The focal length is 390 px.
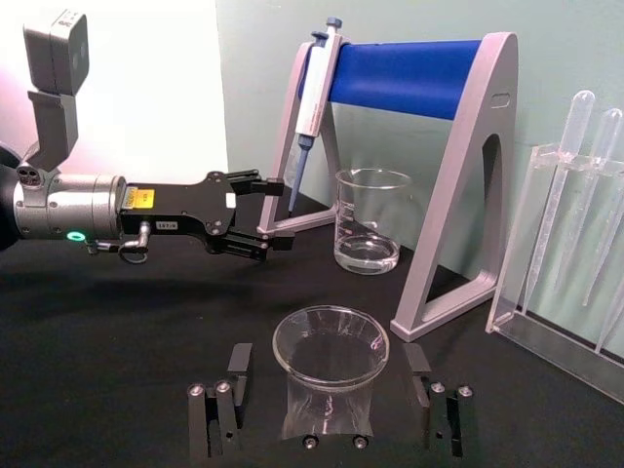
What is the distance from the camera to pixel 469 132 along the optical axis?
315 mm

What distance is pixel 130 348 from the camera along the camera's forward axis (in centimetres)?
35.2

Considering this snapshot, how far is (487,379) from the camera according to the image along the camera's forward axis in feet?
1.066

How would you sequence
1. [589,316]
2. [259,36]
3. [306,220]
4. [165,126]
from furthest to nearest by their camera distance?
1. [165,126]
2. [259,36]
3. [306,220]
4. [589,316]

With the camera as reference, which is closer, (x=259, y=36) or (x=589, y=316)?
(x=589, y=316)

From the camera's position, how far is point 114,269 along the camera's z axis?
0.481 metres

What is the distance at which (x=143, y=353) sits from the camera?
1.135 ft

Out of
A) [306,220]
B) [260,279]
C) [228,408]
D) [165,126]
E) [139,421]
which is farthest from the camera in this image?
[165,126]

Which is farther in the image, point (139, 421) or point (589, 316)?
point (589, 316)

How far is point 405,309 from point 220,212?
7.67 inches

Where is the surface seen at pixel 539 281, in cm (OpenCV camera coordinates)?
(24.4, 5.0, 40.4)

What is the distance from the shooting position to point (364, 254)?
47.7 cm

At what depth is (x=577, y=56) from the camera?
33.4 centimetres

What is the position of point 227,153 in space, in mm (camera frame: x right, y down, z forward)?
(-230, -226, 1076)

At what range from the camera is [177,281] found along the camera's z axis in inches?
18.09

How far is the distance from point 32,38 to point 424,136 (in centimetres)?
41.5

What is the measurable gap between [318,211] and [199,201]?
0.366 meters

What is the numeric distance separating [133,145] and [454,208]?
0.864 metres

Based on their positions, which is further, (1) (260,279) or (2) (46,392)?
(1) (260,279)

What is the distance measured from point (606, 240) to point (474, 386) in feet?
0.590

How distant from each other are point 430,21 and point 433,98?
0.164 meters

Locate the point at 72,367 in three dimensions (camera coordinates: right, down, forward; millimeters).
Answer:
(-205, 115, 329)

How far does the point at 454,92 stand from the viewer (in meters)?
0.332
